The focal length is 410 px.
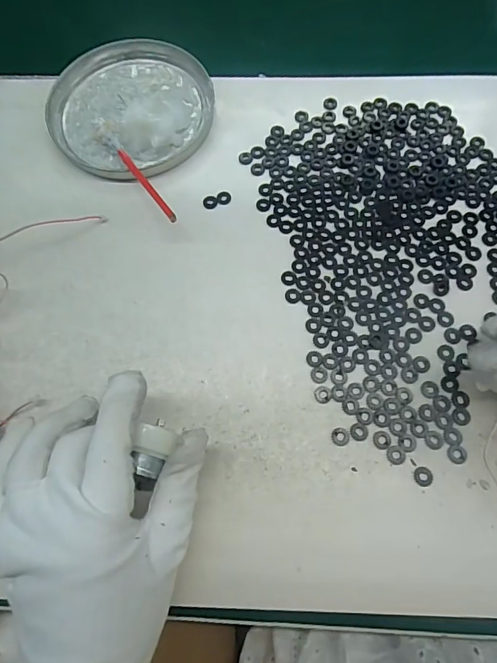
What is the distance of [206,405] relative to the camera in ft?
0.836

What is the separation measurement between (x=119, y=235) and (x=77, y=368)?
10.1 centimetres

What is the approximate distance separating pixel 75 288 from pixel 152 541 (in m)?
0.172

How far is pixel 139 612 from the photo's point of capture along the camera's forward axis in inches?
7.38

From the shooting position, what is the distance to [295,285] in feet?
0.912

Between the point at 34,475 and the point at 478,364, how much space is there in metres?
0.238

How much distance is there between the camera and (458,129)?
12.33 inches

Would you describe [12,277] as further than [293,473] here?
Yes

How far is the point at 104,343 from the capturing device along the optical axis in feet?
0.880

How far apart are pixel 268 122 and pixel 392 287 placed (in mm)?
165

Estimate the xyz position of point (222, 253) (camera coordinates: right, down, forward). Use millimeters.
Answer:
(-19, -55, 290)

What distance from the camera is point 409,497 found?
232 mm

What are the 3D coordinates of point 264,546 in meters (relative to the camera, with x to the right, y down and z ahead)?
(0.009, 0.119, 0.225)

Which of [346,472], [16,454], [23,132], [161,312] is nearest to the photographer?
[16,454]

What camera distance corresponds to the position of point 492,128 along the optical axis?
0.312 m

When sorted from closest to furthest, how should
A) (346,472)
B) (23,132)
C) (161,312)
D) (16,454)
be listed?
(16,454)
(346,472)
(161,312)
(23,132)

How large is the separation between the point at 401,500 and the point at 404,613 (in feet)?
0.183

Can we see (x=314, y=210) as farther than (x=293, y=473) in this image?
Yes

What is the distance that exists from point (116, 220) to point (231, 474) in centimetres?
19.7

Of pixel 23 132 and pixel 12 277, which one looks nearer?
pixel 12 277

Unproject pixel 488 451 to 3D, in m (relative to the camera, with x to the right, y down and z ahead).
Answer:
(0.141, 0.070, 0.238)

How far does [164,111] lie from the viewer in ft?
1.013

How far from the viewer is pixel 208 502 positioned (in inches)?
9.20
